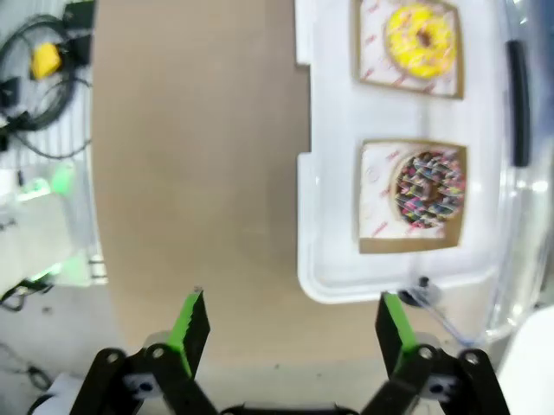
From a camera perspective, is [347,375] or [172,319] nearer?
[172,319]

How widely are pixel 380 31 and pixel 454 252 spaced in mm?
314

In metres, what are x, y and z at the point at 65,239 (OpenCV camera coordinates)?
(-0.392, 0.044, 0.486)

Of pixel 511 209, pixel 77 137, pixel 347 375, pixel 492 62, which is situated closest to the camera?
pixel 492 62

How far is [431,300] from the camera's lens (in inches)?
13.51

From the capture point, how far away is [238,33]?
1.079ft

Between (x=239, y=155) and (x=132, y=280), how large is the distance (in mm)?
226

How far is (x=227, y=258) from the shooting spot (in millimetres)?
397

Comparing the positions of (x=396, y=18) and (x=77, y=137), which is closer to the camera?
(x=396, y=18)

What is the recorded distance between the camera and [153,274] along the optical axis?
0.40 metres

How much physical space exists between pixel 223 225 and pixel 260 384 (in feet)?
4.99

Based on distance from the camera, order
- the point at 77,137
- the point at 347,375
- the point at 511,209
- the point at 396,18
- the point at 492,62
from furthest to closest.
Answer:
1. the point at 347,375
2. the point at 77,137
3. the point at 511,209
4. the point at 492,62
5. the point at 396,18

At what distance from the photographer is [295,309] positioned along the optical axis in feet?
1.38

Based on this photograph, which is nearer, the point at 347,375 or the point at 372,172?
the point at 372,172

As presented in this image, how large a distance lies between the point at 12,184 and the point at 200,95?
0.47 m

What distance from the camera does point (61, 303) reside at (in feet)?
4.57

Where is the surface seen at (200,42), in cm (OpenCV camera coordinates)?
(-9.3, -20.6, 32.8)

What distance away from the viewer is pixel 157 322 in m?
0.42

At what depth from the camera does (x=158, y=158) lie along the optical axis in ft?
1.18

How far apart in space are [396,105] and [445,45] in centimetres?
10.2

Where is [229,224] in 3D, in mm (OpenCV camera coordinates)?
(-60, 11, 385)

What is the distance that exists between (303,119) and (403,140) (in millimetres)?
127

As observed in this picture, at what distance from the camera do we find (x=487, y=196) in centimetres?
38.2
